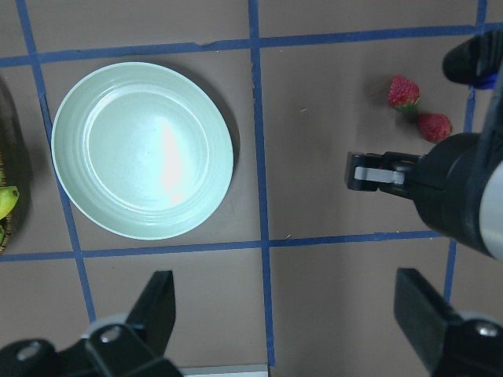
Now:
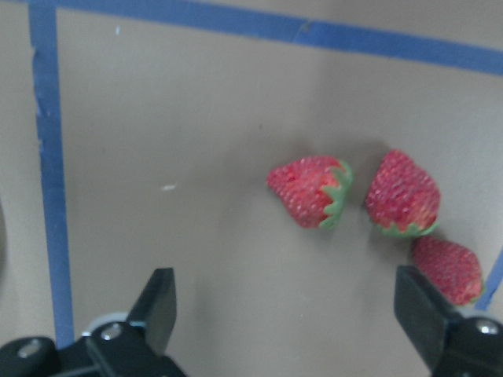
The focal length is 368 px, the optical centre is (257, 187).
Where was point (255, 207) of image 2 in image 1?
[340, 112]
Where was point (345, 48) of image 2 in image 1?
[366, 38]
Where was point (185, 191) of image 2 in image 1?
[311, 109]
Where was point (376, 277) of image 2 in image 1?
[403, 140]
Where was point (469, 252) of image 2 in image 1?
[442, 114]
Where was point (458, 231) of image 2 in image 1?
[438, 110]
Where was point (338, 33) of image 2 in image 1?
[362, 33]
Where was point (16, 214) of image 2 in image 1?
[245, 131]
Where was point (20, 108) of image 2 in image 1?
[248, 86]
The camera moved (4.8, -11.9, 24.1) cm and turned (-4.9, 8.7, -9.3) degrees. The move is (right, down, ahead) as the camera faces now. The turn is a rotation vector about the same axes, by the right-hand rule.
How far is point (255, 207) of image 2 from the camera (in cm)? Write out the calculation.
Match in image 1: (340, 112)
Lens distortion: small
Corrected for the turn = (340, 112) rotated by (4.9, -8.7, 9.3) degrees = (297, 91)
Parallax in y = 91 − 207 = -116 px
Pixels from centre = 91 − 187 = -96 px
Depth = (focal length × move down − pixels from centre × move ahead) / parallax = (368 × (-11.9) − (-96) × 24.1) / (-116) = (-4379.2 − (-2313.6)) / (-116) = -2065.6 / (-116) = 17.8 cm
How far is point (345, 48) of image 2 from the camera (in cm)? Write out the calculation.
Match in image 1: (366, 38)
Lens distortion: small
Corrected for the turn = (366, 38) rotated by (4.9, -8.7, 9.3) degrees = (335, 22)
Parallax in y = 22 − 48 = -26 px
Pixels from centre = 22 − 187 = -165 px
Depth = (focal length × move down − pixels from centre × move ahead) / parallax = (368 × (-11.9) − (-165) × 24.1) / (-26) = (-4379.2 − (-3976.5)) / (-26) = -402.7 / (-26) = 15.5 cm
